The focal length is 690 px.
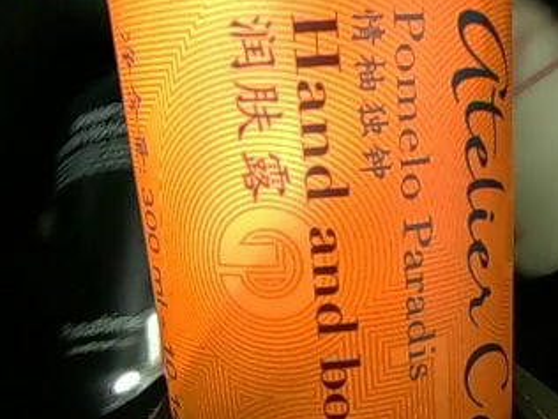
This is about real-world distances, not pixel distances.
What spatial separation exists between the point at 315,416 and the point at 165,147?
39 mm

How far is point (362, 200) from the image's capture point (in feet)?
0.272

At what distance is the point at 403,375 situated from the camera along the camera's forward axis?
0.087 meters

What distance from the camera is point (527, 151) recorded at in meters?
0.214

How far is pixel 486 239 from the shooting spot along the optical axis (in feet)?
0.300

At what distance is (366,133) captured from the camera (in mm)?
82

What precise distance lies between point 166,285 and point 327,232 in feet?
0.084

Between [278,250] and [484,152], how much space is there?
1.19 inches

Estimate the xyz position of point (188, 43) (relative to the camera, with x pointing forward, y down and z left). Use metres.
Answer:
(0.084, -0.019, 0.010)

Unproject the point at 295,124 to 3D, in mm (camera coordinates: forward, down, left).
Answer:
(82, -10, -2)

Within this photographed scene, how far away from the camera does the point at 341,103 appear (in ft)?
0.266

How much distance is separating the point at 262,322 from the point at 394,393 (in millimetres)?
19

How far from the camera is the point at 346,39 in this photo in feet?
0.261

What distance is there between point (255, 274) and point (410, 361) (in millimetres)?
23

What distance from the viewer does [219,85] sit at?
0.083 m

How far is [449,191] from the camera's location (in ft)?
0.283

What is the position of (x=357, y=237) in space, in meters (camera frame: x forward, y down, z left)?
(0.083, 0.003, -0.010)

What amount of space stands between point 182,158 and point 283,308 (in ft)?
0.072
